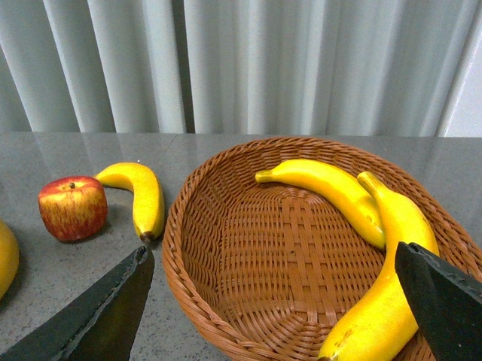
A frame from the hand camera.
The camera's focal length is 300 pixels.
The end effector points straight at the brown wicker basket near (x=266, y=265) after shifting 0.02 m to the right and 0.15 m down.
Aiming the tool tip at the curved yellow banana near (x=379, y=325) without moving forward requires 0.08 m to the right and 0.10 m down.
The range from the camera to the brown wicker basket near (x=266, y=265) is 0.29 m.
